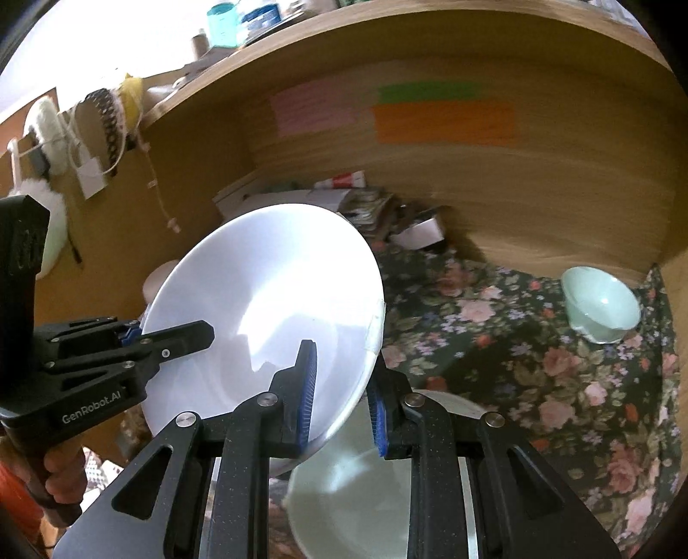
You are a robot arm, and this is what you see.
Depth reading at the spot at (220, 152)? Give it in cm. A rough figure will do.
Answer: 40
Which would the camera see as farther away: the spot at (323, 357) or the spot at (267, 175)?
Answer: spot at (267, 175)
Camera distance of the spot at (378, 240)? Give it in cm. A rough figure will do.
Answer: 33
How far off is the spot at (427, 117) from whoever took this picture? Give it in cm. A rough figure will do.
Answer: 30
